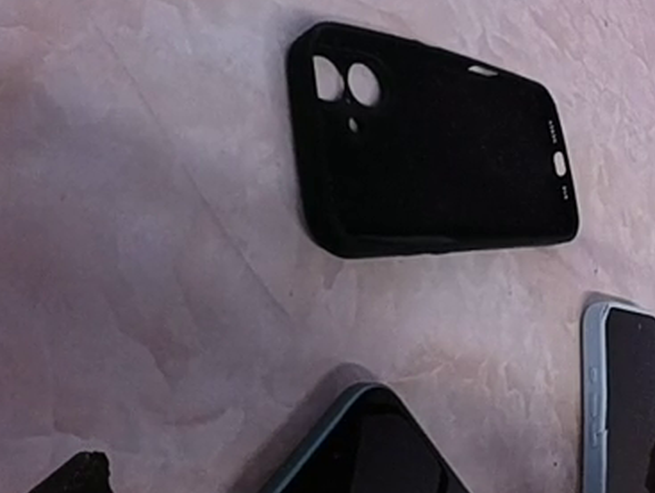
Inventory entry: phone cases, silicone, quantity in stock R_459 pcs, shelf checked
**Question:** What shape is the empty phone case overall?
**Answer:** It is a rectangle with rounded corners.

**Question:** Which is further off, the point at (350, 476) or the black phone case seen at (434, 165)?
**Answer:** the black phone case seen at (434, 165)

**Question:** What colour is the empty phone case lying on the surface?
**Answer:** The empty phone case is black.

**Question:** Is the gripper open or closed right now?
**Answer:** It looks open

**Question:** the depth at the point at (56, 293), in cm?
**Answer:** 13.8cm

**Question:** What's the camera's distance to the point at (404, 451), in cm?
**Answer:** 18.8cm

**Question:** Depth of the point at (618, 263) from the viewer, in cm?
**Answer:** 31.6cm

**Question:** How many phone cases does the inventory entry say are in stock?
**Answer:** The entry lists R_459 pcs in stock.

